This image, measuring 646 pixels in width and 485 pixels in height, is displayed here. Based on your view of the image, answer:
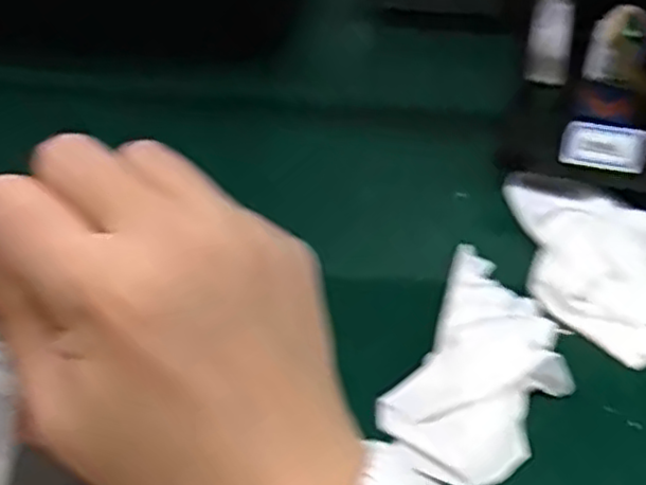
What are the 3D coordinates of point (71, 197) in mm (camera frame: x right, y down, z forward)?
(-61, -11, 192)

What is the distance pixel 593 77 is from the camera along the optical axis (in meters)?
0.639

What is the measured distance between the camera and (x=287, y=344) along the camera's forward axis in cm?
20.7

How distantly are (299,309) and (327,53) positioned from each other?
0.593m

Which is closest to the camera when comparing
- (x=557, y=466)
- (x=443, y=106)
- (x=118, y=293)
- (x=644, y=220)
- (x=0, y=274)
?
(x=118, y=293)

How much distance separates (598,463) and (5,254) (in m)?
0.345

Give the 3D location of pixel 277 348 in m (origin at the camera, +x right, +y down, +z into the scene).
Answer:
(-0.012, 0.028, 0.204)

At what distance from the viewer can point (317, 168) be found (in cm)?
76.9

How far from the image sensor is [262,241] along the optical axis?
0.209m

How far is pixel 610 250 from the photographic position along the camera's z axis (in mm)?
483

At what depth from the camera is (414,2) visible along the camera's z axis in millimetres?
739

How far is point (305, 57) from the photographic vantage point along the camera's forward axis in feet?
2.515

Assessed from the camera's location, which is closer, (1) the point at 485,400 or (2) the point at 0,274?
(2) the point at 0,274

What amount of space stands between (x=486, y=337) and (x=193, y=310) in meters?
0.294

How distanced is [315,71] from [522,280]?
34.5cm

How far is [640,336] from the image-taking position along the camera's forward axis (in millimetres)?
464

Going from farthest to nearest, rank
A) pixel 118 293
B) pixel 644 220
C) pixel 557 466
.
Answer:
pixel 644 220, pixel 557 466, pixel 118 293

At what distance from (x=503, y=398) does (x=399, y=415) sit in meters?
0.060

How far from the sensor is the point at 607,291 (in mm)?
477

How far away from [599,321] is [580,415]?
0.070m

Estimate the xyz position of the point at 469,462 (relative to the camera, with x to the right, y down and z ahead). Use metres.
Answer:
(0.081, 0.122, 0.415)

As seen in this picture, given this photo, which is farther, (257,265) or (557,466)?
(557,466)
